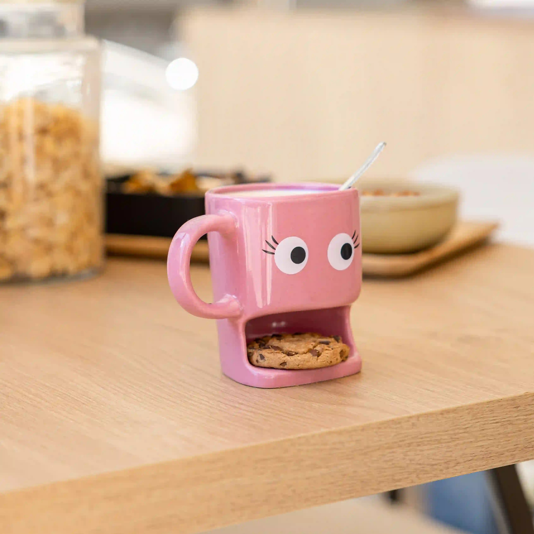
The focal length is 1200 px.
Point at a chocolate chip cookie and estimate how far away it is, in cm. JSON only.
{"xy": [297, 351], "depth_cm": 72.4}
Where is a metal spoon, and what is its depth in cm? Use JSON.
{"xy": [363, 166], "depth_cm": 73.5}
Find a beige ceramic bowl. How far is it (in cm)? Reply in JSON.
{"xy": [406, 217], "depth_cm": 103.4}
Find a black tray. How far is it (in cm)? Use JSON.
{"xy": [150, 209], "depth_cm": 114.4}
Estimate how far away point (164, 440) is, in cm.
65.8
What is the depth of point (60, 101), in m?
1.016
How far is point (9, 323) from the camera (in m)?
0.886
